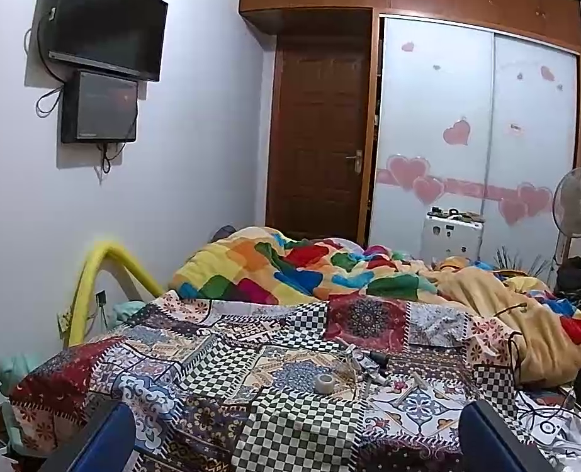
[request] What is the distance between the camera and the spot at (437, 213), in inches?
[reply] 90 in
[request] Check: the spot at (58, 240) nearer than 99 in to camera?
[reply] yes
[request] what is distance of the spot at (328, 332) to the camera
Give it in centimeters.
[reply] 96 cm
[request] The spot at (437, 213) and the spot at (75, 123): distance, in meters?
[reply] 2.01 m
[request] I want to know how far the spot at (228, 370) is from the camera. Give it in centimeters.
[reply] 75 cm
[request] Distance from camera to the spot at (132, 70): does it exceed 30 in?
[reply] yes
